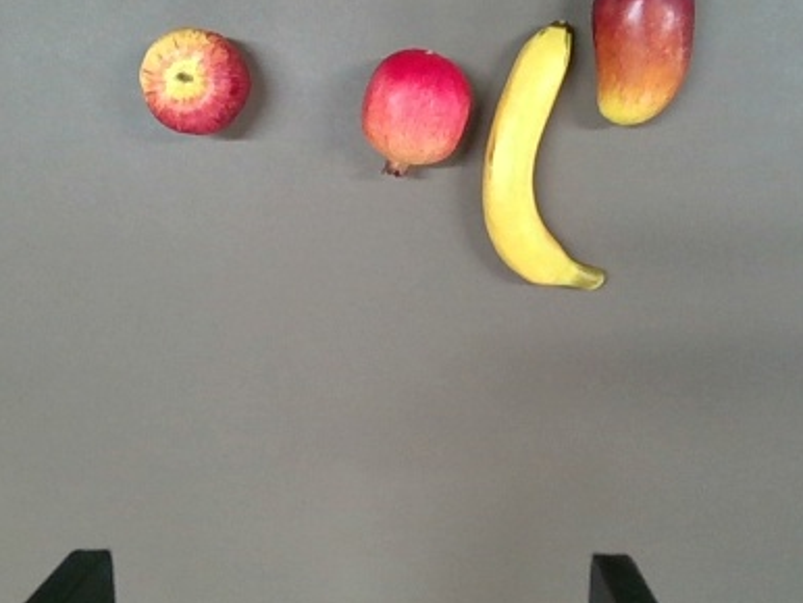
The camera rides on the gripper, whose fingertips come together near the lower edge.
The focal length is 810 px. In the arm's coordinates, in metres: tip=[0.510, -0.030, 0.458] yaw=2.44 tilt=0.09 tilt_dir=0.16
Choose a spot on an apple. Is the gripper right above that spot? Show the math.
Apple: pixel (192, 82)
Where the gripper would land: (423, 279)
Gap right in the image ≈ -0.152 m
Gap up in the image ≈ 0.145 m
Image right, in the arm's axes = (cos(yaw), sin(yaw)) = (cos(2.44), sin(2.44)) = (-0.764, 0.645)
Image up, in the arm's axes = (-sin(yaw), cos(yaw)) = (-0.645, -0.764)
Move = gap right × image right + gap up × image up = -0.152 × (-0.764, 0.645) + 0.145 × (-0.645, -0.764) = (0.023, -0.209) m
New position = tip + move = (0.510, -0.030) + (0.023, -0.209) = (0.533, -0.239) m
Length of the move = √(0.023² + (-0.209)²) = 0.210 m
Lined up (within 0.02 m)? 0.210 ≥ 0.02, so no
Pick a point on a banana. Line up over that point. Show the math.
Banana: pixel (525, 159)
Where the gripper would land: (423, 279)
Gap right in the image ≈ 0.074 m
Gap up in the image ≈ 0.091 m
Image right, in the arm's axes = (cos(yaw), sin(yaw)) = (cos(2.44), sin(2.44)) = (-0.764, 0.645)
Image up, in the arm's axes = (-sin(yaw), cos(yaw)) = (-0.645, -0.764)
Move = gap right × image right + gap up × image up = 0.074 × (-0.764, 0.645) + 0.091 × (-0.645, -0.764) = (-0.115, -0.022) m
New position = tip + move = (0.510, -0.030) + (-0.115, -0.022) = (0.395, -0.052) m
Length of the move = √((-0.115)² + (-0.022)²) = 0.117 m
Lined up to begin with (within 0.02 m)? 0.117 ≥ 0.02, so no
